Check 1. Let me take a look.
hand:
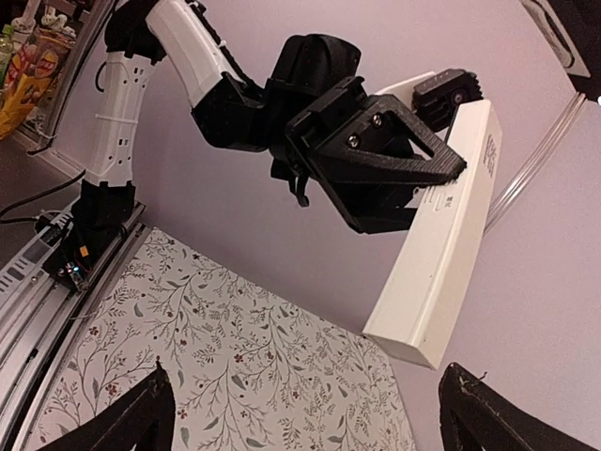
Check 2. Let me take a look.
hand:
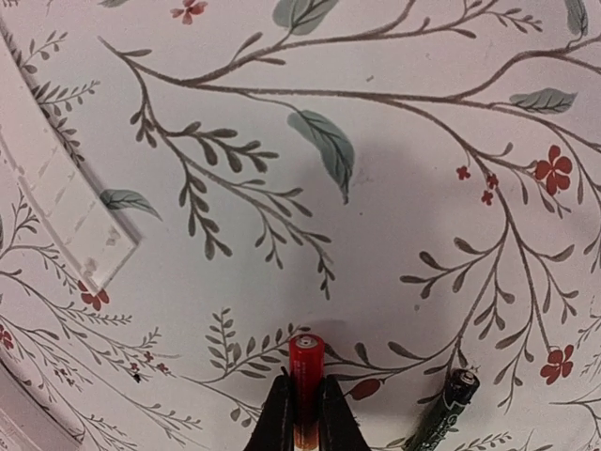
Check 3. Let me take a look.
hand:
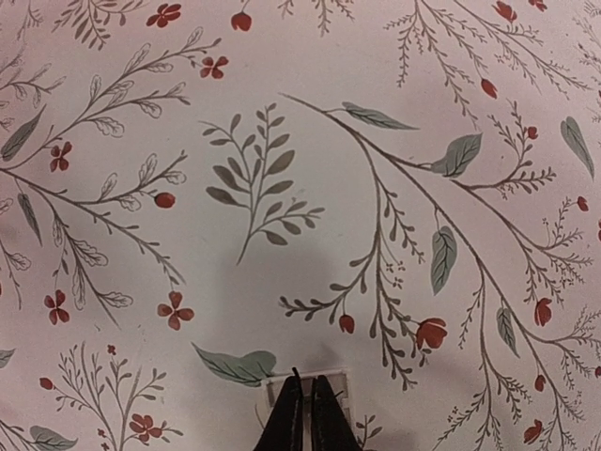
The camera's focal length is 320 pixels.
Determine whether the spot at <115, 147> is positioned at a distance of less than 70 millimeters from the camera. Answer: No
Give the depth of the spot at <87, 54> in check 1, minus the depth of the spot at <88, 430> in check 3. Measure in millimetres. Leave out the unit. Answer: 402
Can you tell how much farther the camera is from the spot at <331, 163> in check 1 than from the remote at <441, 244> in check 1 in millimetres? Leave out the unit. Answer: 60
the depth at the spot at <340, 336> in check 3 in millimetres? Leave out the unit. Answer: 100
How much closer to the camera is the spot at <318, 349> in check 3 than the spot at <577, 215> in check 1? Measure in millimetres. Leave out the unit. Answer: 438
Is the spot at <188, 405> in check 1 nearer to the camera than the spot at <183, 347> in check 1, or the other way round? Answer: spot at <188, 405> in check 1
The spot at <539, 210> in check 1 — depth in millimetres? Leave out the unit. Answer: 642
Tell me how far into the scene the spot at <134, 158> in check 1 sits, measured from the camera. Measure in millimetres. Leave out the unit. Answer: 634
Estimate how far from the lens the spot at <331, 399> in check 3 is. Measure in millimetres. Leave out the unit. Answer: 76
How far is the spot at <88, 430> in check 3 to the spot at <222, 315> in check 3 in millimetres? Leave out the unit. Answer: 82
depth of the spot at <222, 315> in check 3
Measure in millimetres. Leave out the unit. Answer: 100
